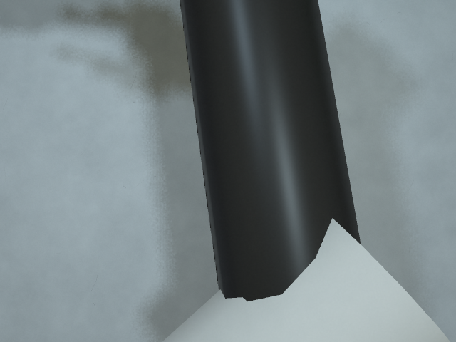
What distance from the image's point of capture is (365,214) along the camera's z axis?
1.774ft

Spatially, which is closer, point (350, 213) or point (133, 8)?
point (350, 213)

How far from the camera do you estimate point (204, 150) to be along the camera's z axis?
0.19 metres

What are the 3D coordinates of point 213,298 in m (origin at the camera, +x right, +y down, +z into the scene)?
(-0.006, 0.053, 0.187)

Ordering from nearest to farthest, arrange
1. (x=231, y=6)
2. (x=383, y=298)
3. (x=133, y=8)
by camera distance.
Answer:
(x=383, y=298)
(x=231, y=6)
(x=133, y=8)

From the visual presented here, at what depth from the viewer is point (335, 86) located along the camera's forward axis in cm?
53.7

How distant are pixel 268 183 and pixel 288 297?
42 millimetres

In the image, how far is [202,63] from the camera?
186 millimetres

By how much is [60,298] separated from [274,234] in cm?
45.6

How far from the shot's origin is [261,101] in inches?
6.73

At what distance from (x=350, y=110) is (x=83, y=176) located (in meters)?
0.33

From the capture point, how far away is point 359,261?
155mm

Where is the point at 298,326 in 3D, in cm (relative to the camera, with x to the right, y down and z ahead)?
(2.4, 5.4, 15.4)

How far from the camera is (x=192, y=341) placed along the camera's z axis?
0.562 feet

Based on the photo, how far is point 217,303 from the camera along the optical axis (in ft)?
0.59

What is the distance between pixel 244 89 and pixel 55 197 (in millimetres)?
429

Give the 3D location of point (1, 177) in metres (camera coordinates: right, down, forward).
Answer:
(-0.273, 0.008, 0.539)

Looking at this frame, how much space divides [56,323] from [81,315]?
0.03 metres

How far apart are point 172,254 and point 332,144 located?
0.40m

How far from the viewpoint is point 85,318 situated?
0.54m

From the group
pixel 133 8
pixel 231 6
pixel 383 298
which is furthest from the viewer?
pixel 133 8
